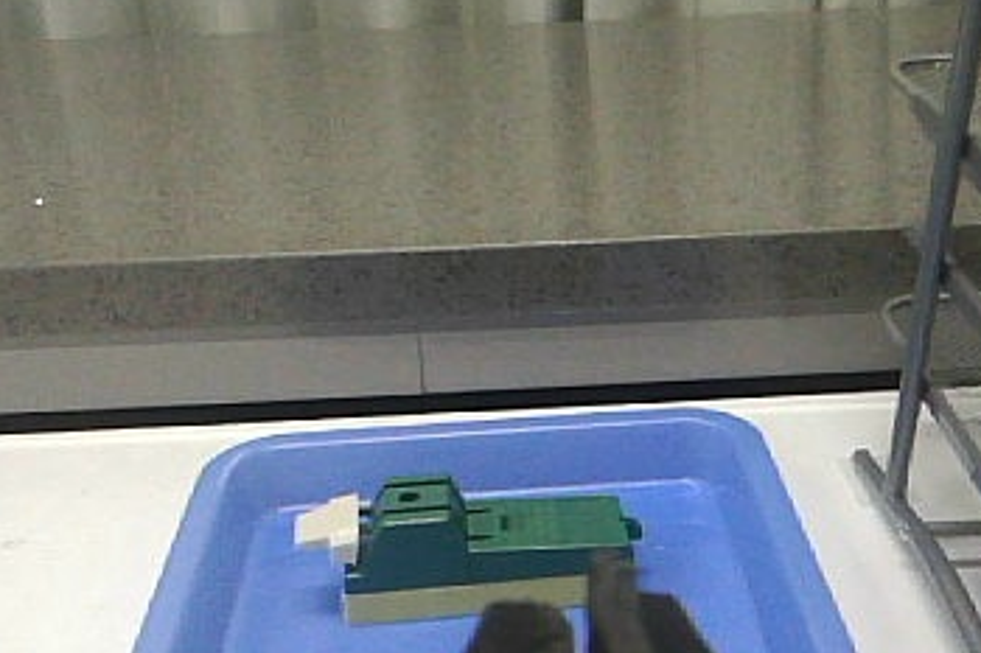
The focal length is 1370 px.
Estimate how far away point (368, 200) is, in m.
0.782
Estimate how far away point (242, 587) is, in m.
0.587
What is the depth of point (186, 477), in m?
0.683
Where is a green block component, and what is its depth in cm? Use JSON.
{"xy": [458, 556], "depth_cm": 55.1}
